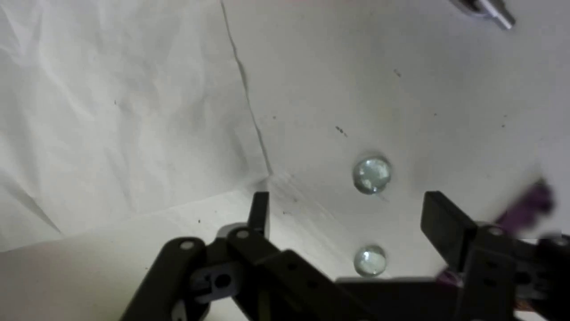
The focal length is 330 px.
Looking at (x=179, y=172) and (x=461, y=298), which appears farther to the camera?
(x=179, y=172)

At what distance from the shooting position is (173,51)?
0.14m

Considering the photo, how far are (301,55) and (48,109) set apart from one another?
0.380 feet

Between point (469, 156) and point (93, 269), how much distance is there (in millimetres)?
212

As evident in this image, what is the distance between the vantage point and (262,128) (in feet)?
0.53

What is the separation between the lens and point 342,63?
154mm

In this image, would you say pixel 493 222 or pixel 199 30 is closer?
pixel 199 30

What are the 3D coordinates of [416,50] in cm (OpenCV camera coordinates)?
(6.1, -5.3, 15.5)

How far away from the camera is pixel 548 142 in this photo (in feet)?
0.59

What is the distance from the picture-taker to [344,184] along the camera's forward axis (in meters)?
0.17

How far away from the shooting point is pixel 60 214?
162mm

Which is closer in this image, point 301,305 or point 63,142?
point 301,305

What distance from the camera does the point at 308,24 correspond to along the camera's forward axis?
14.6 centimetres

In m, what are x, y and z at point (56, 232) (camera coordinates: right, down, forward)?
(-0.116, 0.035, 0.165)

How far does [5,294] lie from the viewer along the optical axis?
0.18m

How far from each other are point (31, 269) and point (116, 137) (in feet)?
0.29

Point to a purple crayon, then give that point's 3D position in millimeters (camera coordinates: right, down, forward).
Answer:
[528, 207], at (136, 26, 185)

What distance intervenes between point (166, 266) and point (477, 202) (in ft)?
0.56
